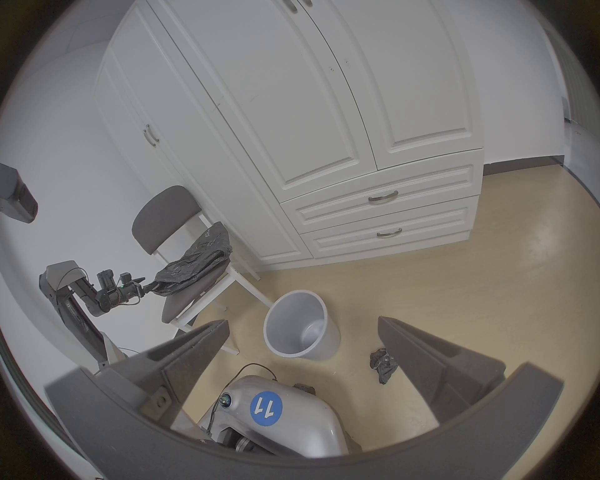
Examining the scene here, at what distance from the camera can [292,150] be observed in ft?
1.637

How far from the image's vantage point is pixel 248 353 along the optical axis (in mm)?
704

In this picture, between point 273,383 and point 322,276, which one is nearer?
point 273,383

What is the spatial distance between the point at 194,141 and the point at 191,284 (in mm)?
566

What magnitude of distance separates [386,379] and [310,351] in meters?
0.291

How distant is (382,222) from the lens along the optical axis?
617 millimetres

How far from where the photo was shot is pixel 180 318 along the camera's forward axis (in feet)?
1.658

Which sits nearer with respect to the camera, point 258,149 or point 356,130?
point 356,130

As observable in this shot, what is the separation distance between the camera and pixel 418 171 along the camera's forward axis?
435 mm

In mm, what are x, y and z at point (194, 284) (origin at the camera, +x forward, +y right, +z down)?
(517, -384, 160)

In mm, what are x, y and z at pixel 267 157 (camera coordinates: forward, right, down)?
(533, -116, -298)

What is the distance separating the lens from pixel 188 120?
456mm

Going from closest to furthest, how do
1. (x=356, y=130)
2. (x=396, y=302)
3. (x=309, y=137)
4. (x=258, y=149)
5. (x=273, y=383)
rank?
(x=273, y=383) < (x=356, y=130) < (x=309, y=137) < (x=258, y=149) < (x=396, y=302)

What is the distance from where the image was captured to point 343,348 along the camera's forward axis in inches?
21.58

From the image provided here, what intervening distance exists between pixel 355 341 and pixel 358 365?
9.3 cm

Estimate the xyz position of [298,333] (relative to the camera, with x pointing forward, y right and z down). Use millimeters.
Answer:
(643, -3, 405)

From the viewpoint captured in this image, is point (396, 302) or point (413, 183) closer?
point (413, 183)

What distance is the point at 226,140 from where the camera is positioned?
19.97 inches

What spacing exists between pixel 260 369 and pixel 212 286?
1.495 feet

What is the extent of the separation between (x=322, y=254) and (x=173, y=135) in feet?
2.993

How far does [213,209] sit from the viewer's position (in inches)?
30.78

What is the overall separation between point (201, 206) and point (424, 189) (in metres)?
1.028

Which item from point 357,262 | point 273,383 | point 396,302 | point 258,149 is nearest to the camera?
point 273,383
